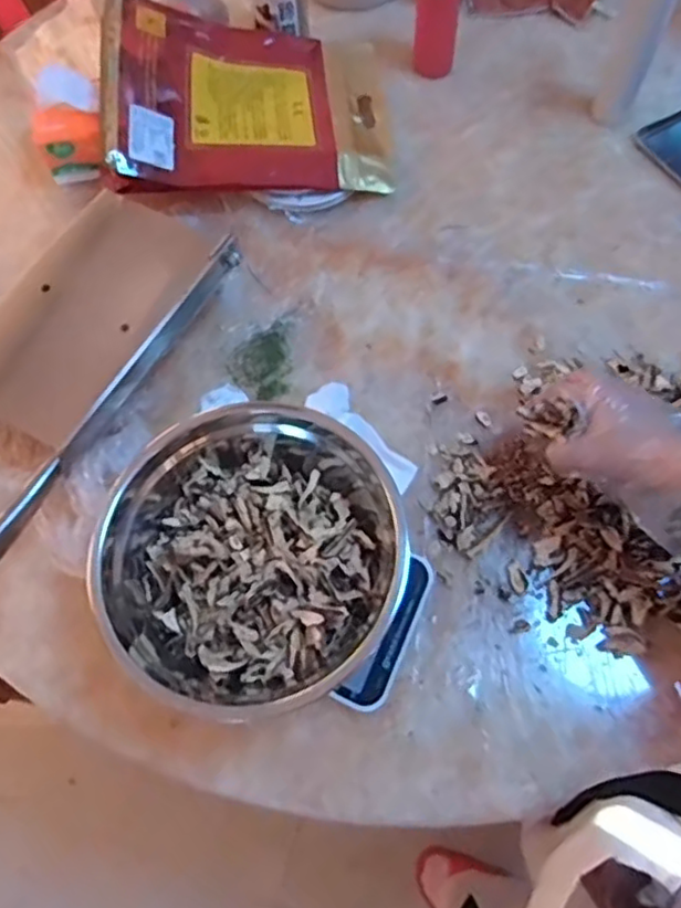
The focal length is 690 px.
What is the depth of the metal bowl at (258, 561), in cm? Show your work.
Edge pixels: (87, 569), (429, 571)
Actual size ≈ 27.5 cm
Size in pixels = √((429 − 87)² + (571 − 569)²) = 342 px
Distance from the camera = focal length × actual size ÷ size in pixels = 690 × 27.5 ÷ 342 = 55.5 cm
